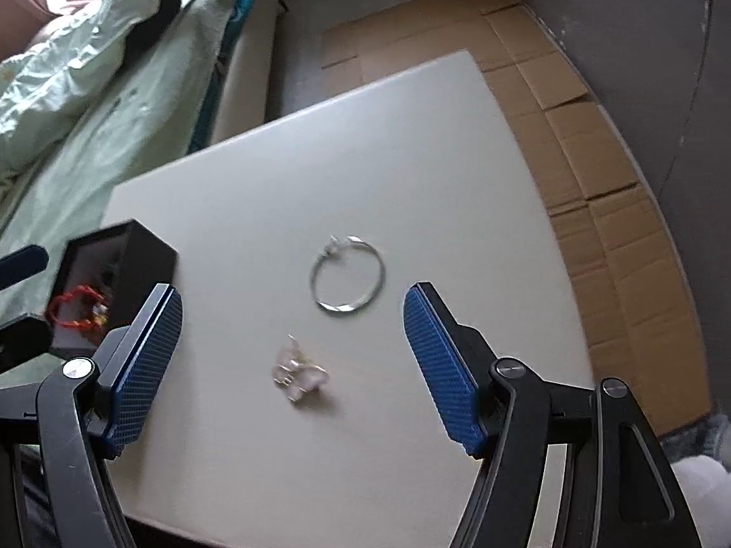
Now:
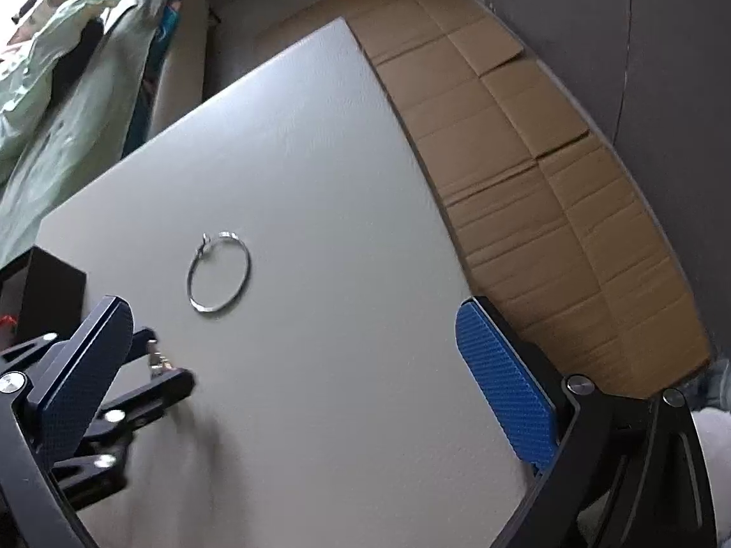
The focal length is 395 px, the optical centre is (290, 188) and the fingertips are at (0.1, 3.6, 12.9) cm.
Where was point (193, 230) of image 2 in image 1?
[315, 229]
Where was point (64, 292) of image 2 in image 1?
[154, 270]
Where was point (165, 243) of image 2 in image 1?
[280, 236]
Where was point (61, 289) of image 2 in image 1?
[152, 266]
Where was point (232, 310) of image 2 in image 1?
[364, 313]
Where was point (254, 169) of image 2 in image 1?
[386, 183]
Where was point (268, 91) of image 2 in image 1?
[395, 107]
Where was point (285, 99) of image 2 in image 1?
[415, 120]
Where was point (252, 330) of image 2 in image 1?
[387, 333]
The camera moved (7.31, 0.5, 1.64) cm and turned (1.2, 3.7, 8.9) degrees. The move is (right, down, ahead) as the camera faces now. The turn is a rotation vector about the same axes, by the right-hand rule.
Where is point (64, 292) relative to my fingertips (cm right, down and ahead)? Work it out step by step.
Same point in image 1: (154, 270)
Lens distortion: too large to triangulate
Depth ≈ 28.5 cm
Right of the camera ≈ -19.1 cm
Down from the camera ≈ 8.8 cm
Offset = (right, down, depth) - fingertips = (-19.1, 8.8, 28.5) - (0.1, 3.6, 12.9) = (-19.2, 5.2, 15.6) cm
Between the fingers? no
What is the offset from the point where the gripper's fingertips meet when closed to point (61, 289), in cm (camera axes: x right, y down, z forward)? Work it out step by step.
Same point in image 1: (152, 266)
Lens distortion: too large to triangulate
Depth ≈ 28.4 cm
Right of the camera ≈ -19.2 cm
Down from the camera ≈ 8.5 cm
Offset = (right, down, depth) - fingertips = (-19.2, 8.5, 28.4) - (0.1, 3.6, 12.9) = (-19.3, 4.9, 15.5) cm
Between the fingers? no
